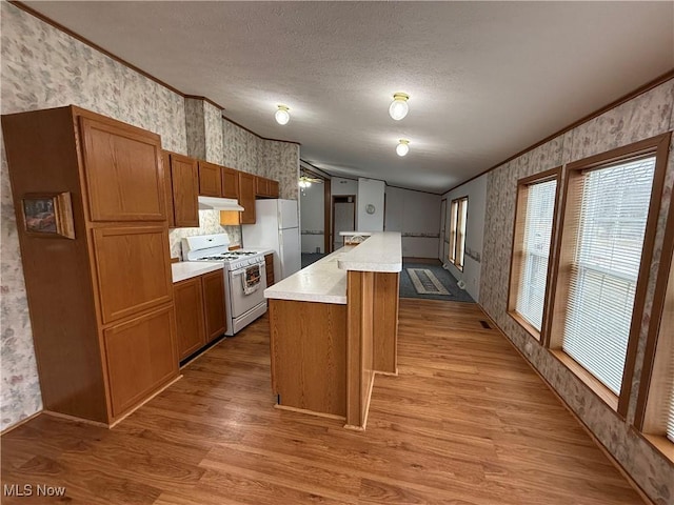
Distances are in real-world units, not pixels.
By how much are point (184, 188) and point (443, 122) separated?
2637 millimetres

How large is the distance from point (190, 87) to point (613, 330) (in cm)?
416

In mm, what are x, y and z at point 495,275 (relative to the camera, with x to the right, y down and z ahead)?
(2215, 316, 3971)

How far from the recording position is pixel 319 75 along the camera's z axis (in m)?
2.04

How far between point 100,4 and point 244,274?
2489 mm

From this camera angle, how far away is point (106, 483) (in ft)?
5.04

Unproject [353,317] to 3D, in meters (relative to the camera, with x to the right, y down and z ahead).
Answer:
(0.11, 0.42, 1.86)

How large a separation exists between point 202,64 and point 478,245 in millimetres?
4539

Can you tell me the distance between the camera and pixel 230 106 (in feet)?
11.2

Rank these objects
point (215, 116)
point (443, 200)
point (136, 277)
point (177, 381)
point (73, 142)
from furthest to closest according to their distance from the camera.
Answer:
point (443, 200), point (215, 116), point (177, 381), point (136, 277), point (73, 142)

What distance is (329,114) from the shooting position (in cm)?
289

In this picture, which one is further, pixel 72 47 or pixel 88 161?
pixel 72 47

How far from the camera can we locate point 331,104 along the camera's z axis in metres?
2.60

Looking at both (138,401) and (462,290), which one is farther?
(462,290)

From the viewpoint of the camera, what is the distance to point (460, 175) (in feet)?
17.7

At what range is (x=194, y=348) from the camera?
285cm

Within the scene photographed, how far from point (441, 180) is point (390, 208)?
2.93 metres

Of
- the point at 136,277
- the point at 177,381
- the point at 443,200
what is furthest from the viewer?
the point at 443,200

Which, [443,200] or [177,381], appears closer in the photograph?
[177,381]

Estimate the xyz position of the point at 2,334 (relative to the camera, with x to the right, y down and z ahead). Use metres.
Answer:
(-2.16, 0.53, 1.83)

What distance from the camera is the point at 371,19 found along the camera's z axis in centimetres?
136

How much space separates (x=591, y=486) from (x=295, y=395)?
181cm

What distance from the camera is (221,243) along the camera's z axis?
392 cm
